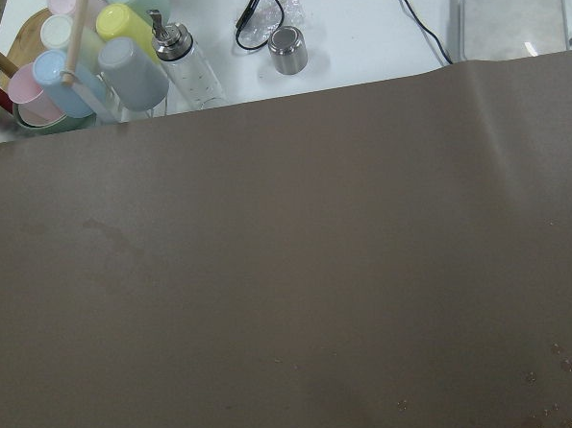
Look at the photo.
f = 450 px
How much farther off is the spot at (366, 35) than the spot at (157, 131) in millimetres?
119 millimetres

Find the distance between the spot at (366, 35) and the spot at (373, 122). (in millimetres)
254 millimetres

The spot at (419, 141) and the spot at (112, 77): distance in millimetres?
406 millimetres

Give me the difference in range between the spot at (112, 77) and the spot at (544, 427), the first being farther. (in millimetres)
203 millimetres

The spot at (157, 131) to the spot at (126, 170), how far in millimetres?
66 millimetres

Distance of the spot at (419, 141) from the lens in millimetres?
520 millimetres

